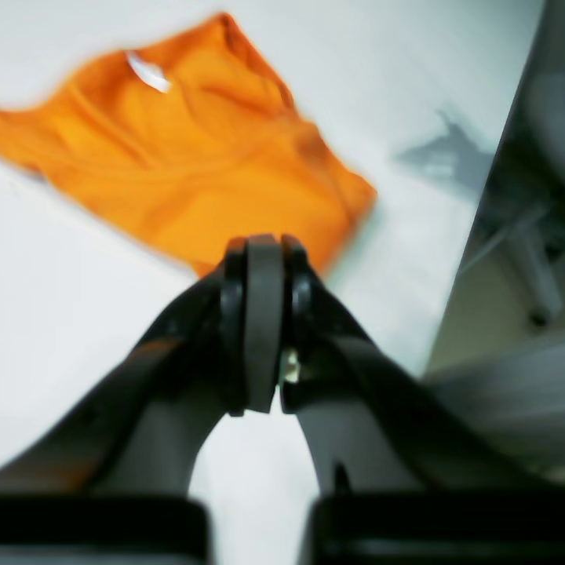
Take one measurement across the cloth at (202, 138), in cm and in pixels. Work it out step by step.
Real span ≈ 25.3 cm
Edges: (81, 66), (355, 230)
Apparent span = sqrt((355 - 81)^2 + (230 - 66)^2) = 319 px
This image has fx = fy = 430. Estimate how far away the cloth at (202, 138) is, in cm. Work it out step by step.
Distance = focal length * real span / apparent span = 430 * 25.3 / 319 = 34.1 cm
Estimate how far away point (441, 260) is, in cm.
37.8
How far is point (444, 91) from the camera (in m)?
0.488
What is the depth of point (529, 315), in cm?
137.9
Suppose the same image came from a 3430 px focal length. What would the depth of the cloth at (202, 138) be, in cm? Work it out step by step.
Distance = focal length * real span / apparent span = 3430 * 25.3 / 319 = 272.0 cm
